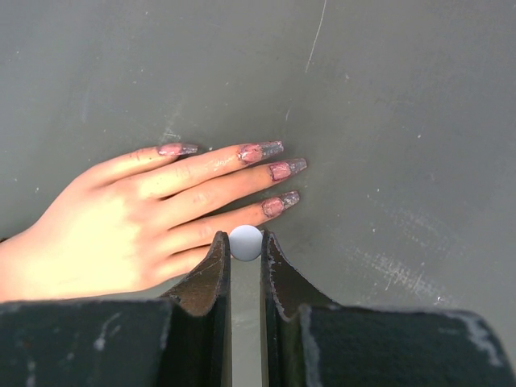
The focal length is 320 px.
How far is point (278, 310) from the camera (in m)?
0.07
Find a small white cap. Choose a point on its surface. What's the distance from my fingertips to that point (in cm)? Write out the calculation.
Where the fingertips would meet: at (250, 239), depth ≈ 14.9 cm
Small white cap: at (246, 237), depth ≈ 13.3 cm
Forward = object depth − fingertip depth = 13.3 − 14.9 = -1.6 cm
Right of the fingertips ≈ -0.1 cm
Down from the fingertips ≈ -0.3 cm
Distance = √(forward² + right² + down²) = √((-1.6)² + (-0.1)² + (-0.3)²) = 1.6 cm
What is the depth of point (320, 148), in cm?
19.4
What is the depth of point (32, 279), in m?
0.19
